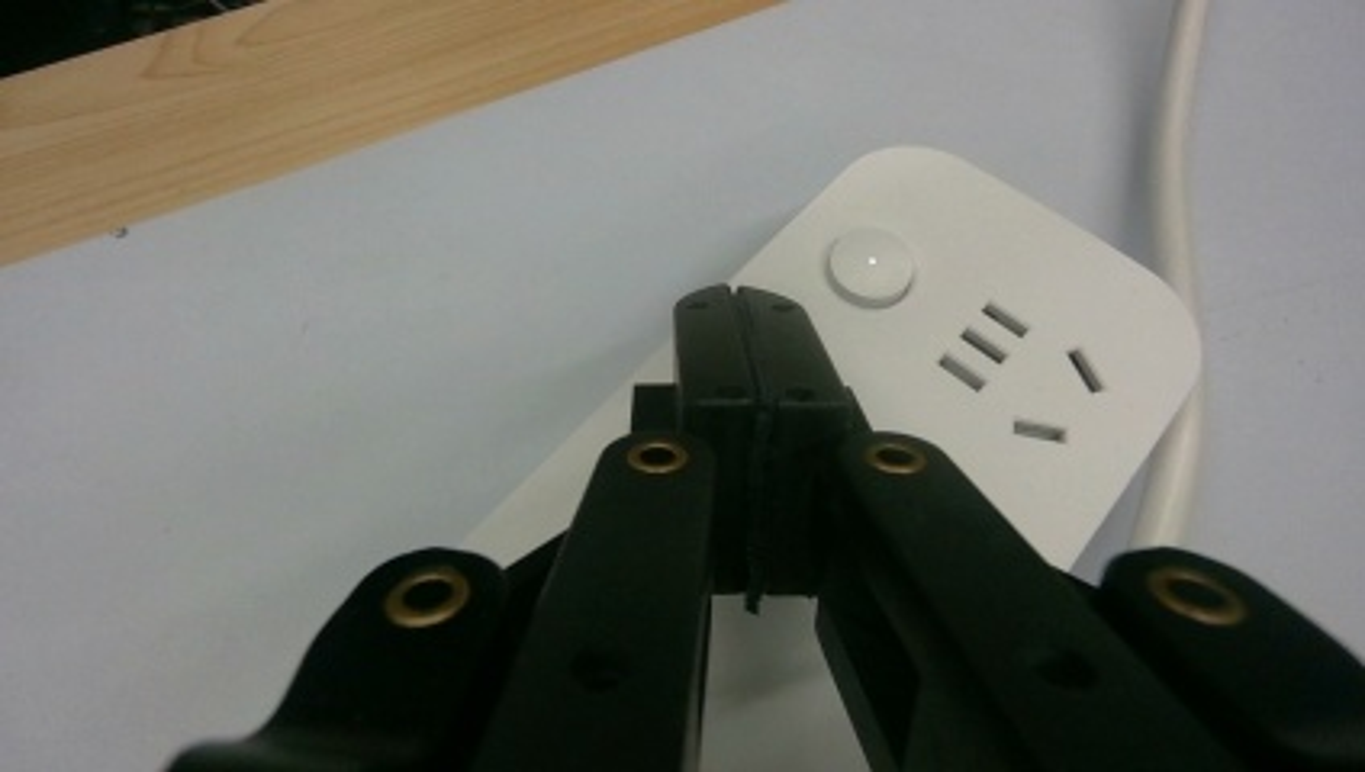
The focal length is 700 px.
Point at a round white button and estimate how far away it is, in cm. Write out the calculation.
Position in the image: (870, 265)
Edges: (828, 268), (912, 268)
Apparent size = 912 − 828 = 84 px
Real size ≈ 1.4 cm
Distance = focal length × real size / apparent size = 700 × 1.4 / 84 = 11.7 cm
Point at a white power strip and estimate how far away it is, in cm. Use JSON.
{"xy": [970, 368], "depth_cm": 11.4}
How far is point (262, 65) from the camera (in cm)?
22.1
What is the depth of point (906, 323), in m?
0.12
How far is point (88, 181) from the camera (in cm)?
20.3
